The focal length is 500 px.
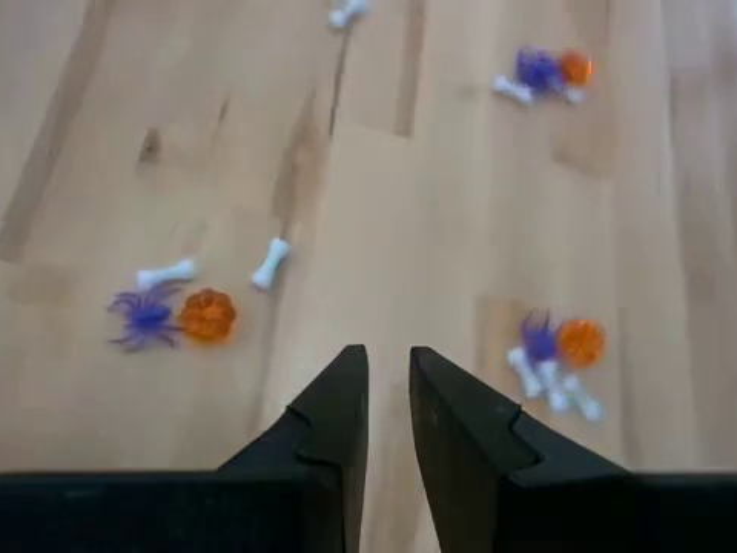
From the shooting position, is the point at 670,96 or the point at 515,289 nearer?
the point at 515,289

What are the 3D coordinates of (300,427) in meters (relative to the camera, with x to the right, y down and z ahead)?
(-0.009, 0.021, 0.068)

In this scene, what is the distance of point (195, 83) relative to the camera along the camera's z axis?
0.24m

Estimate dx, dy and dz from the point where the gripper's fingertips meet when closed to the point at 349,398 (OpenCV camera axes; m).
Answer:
(-0.008, -0.001, -0.031)

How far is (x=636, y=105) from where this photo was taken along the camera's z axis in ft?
1.09

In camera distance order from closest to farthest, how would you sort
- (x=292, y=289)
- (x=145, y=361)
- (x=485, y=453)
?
(x=485, y=453) → (x=145, y=361) → (x=292, y=289)

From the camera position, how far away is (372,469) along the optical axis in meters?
0.22

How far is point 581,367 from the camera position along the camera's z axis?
26.1 cm

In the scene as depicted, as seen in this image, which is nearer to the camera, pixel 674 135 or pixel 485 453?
pixel 485 453

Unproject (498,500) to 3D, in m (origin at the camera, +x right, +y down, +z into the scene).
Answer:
(0.016, 0.028, 0.062)

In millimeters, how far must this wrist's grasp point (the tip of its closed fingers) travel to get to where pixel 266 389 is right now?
118

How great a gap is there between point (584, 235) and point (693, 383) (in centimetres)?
10.0

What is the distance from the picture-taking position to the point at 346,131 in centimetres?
26.2

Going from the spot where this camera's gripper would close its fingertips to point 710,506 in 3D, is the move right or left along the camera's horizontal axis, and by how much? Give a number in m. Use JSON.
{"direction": "right", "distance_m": 0.020}

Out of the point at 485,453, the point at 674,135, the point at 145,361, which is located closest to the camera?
the point at 485,453

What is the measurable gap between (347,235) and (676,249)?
204mm

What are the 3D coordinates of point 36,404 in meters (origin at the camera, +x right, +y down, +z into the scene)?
(-0.130, 0.050, 0.186)

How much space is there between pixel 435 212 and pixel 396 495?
0.457 feet

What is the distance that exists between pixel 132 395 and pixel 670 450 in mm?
266

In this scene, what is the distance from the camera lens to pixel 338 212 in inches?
9.75

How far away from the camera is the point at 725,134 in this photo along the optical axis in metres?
0.35

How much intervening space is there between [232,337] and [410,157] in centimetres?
13.4

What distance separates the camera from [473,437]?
68 mm

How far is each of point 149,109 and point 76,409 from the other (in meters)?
0.14

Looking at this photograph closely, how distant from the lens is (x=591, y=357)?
262 mm

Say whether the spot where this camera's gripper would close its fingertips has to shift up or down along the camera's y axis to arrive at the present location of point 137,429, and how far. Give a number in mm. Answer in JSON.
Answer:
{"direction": "down", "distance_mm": 41}

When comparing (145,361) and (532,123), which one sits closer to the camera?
(145,361)
